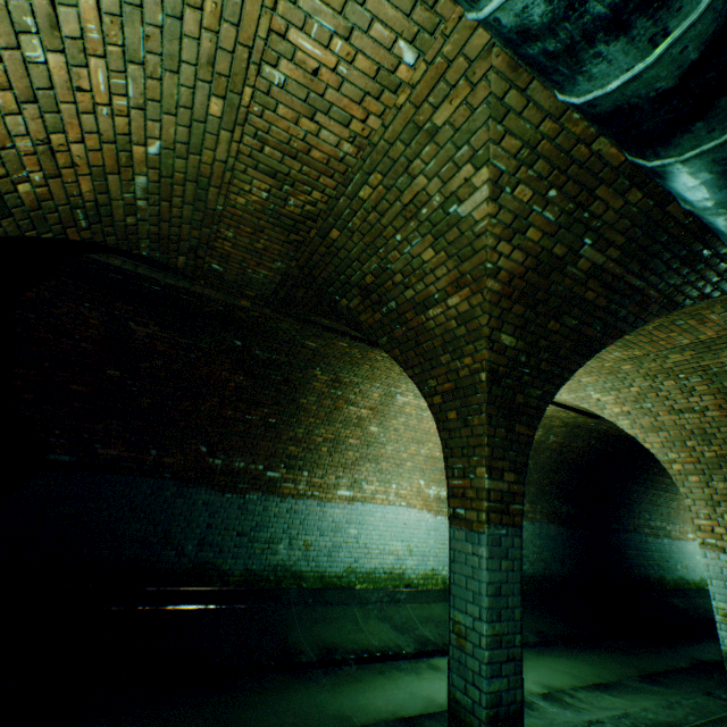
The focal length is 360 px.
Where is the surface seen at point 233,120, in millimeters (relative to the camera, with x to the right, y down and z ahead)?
(-922, -1719, 2576)

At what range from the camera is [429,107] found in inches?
91.0

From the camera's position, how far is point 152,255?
3988 mm

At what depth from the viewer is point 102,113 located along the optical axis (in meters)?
2.31

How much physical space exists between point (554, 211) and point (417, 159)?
1102 mm

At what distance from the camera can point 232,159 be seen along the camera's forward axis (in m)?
2.90

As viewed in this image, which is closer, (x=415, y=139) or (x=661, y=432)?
(x=415, y=139)

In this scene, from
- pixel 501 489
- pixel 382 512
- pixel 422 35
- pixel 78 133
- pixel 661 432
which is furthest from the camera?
pixel 382 512

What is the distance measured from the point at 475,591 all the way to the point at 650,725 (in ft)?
10.3

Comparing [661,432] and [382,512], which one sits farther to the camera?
[382,512]

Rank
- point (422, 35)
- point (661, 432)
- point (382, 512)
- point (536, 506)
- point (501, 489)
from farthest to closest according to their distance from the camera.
point (536, 506), point (382, 512), point (661, 432), point (501, 489), point (422, 35)

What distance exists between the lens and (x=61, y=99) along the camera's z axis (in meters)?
2.13

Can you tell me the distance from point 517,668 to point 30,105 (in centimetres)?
513

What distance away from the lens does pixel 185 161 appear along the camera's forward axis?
2869 millimetres

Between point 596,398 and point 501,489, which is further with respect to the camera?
point 596,398

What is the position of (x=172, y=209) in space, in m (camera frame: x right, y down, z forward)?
(-1.77, -1.43, 3.37)

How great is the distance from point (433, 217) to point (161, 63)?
2.00 metres

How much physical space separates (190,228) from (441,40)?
2792 millimetres

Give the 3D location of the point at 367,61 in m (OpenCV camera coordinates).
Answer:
(0.02, -1.78, 2.15)

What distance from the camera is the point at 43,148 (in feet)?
7.71

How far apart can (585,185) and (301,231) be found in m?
2.43

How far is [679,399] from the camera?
18.3 ft

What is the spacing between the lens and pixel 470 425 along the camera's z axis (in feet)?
11.3
